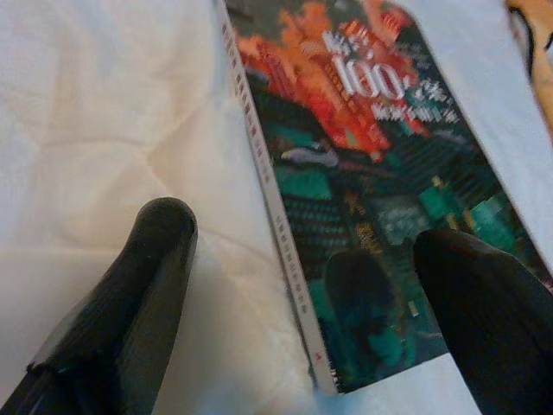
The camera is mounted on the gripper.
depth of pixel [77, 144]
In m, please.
0.114
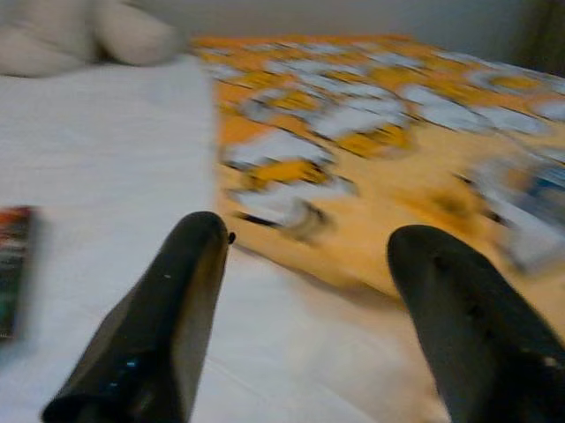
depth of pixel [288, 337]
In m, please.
0.256
